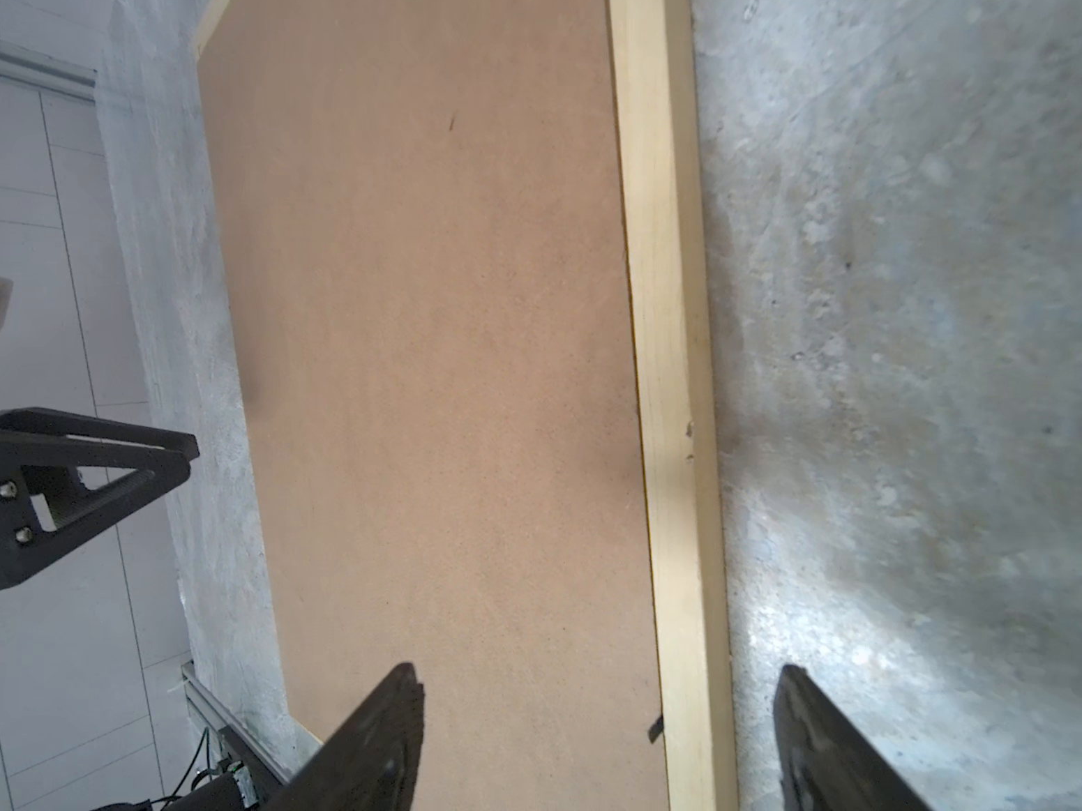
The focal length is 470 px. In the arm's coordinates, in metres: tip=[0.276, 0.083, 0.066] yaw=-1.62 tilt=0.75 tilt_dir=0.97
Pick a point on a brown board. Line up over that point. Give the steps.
Brown board: at (408, 106)
Going straight down, the gripper lands at: (694, 608)
Error right in the image ≈ -0.124 m
Error up in the image ≈ 0.158 m
Image right, in the arm's axes = (cos(yaw), sin(yaw)) = (cos(-1.62), sin(-1.62)) = (-0.049, -0.999)
Image up, in the arm's axes = (-sin(yaw), cos(yaw)) = (0.999, -0.049)
Move = error right × image right + error up × image up = -0.124 × (-0.049, -0.999) + 0.158 × (0.999, -0.049) = (0.164, 0.116) m
Target = tip + move = (0.276, 0.083) + (0.164, 0.116) = (0.440, 0.199) m
Distance to move = √(0.164² + 0.116²) = 0.201 m
Lined up to begin with (within 0.02 m)? 0.201 ≥ 0.02, so no
